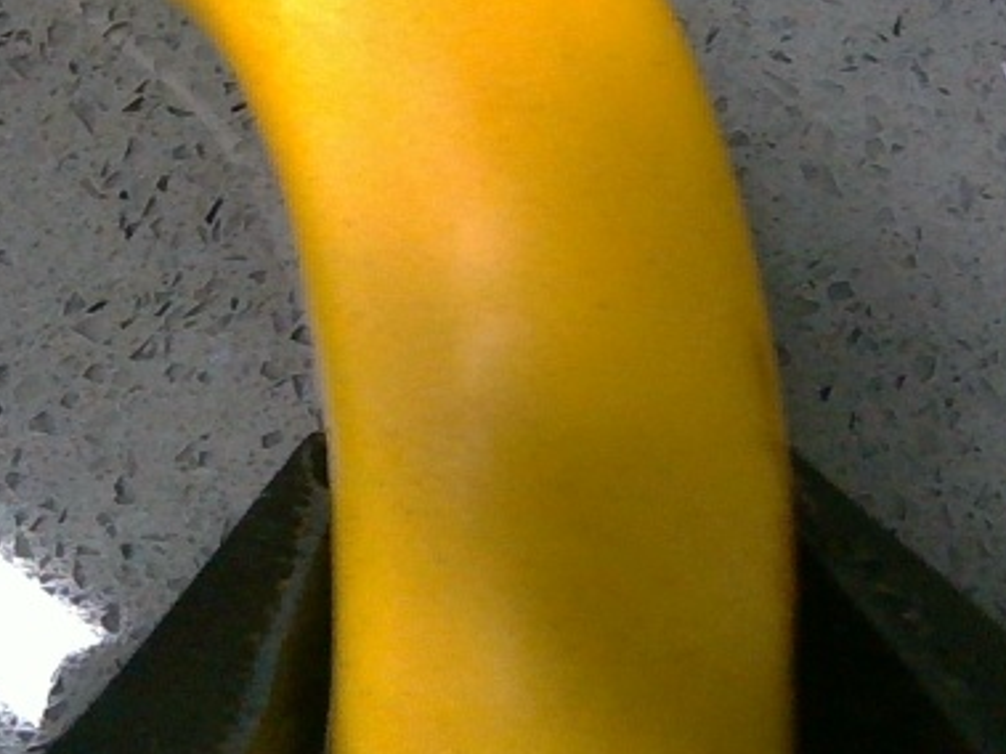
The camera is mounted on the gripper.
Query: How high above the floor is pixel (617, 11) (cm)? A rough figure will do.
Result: Pixel (617, 11) is 5 cm above the floor.
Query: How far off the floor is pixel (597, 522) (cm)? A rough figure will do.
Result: Relative to the floor, the height of pixel (597, 522) is 4 cm.
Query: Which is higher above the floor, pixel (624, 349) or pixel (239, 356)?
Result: Of pixel (624, 349) and pixel (239, 356), pixel (624, 349) is higher.
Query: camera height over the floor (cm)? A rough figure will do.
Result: The camera is 11 cm above the floor.
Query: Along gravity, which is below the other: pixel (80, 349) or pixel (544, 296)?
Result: Of pixel (80, 349) and pixel (544, 296), pixel (80, 349) is lower.
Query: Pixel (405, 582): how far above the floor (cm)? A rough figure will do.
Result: Measured up from the floor, pixel (405, 582) is at 4 cm.
